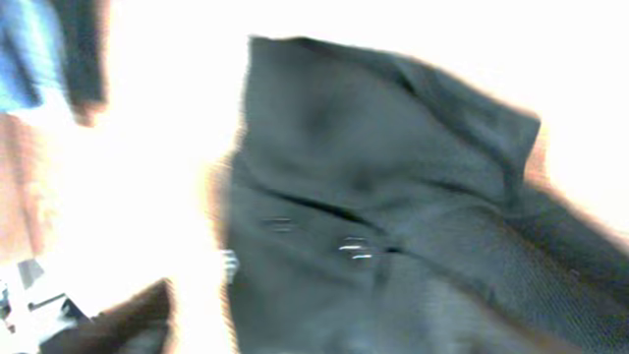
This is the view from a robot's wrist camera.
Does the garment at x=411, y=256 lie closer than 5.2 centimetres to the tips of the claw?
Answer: no
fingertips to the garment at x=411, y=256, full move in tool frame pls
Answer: right 5.4 centimetres, then down 4.0 centimetres, then forward 6.7 centimetres
